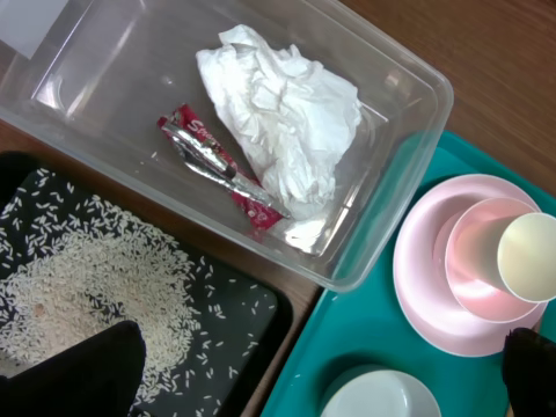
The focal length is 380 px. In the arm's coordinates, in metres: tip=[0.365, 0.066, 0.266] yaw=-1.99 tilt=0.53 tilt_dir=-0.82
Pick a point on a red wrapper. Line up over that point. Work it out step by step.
Red wrapper: pixel (263, 216)
Where the gripper would land: (269, 263)
Gap right in the picture ≈ 0.000 m
Gap up in the picture ≈ 0.035 m
Picture right, in the arm's axes = (cos(yaw), sin(yaw)) = (cos(-1.99), sin(-1.99)) = (-0.407, -0.913)
Picture up, in the arm's axes = (-sin(yaw), cos(yaw)) = (0.913, -0.407)
Move = gap right · picture right + gap up · picture up = 0.000 · (-0.407, -0.913) + 0.035 · (0.913, -0.407) = (0.032, -0.014) m
Goal = tip + move = (0.365, 0.066) + (0.032, -0.014) = (0.397, 0.052) m
Distance to move = √(0.032² + (-0.014)²) = 0.035 m
Already lined up (within 0.02 m)? 0.035 ≥ 0.02, so no
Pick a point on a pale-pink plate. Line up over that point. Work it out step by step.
Pale-pink plate: pixel (467, 336)
Where the gripper would land: (269, 263)
Gap right in the picture ≈ 0.215 m
Gap up in the picture ≈ -0.088 m
Picture right, in the arm's axes = (cos(yaw), sin(yaw)) = (cos(-1.99), sin(-1.99)) = (-0.407, -0.913)
Picture up, in the arm's axes = (-sin(yaw), cos(yaw)) = (0.913, -0.407)
Move = gap right · picture right + gap up · picture up = 0.215 · (-0.407, -0.913) + (-0.088) · (0.913, -0.407) = (-0.168, -0.160) m
Goal = tip + move = (0.365, 0.066) + (-0.168, -0.160) = (0.197, -0.094) m
Distance to move = √((-0.168)² + (-0.160)²) = 0.232 m
Already lined up (within 0.02 m)? 0.232 ≥ 0.02, so no
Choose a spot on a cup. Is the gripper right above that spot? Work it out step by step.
Cup: pixel (516, 253)
Where the gripper would land: (269, 263)
Gap right in the picture ≈ 0.213 m
Gap up in the picture ≈ 0.005 m
Picture right, in the arm's axes = (cos(yaw), sin(yaw)) = (cos(-1.99), sin(-1.99)) = (-0.407, -0.913)
Picture up, in the arm's axes = (-sin(yaw), cos(yaw)) = (0.913, -0.407)
Move = gap right · picture right + gap up · picture up = 0.213 · (-0.407, -0.913) + 0.005 · (0.913, -0.407) = (-0.082, -0.197) m
Goal = tip + move = (0.365, 0.066) + (-0.082, -0.197) = (0.283, -0.131) m
Distance to move = √((-0.082)² + (-0.197)²) = 0.213 m
Lined up (within 0.02 m)? 0.213 ≥ 0.02, so no
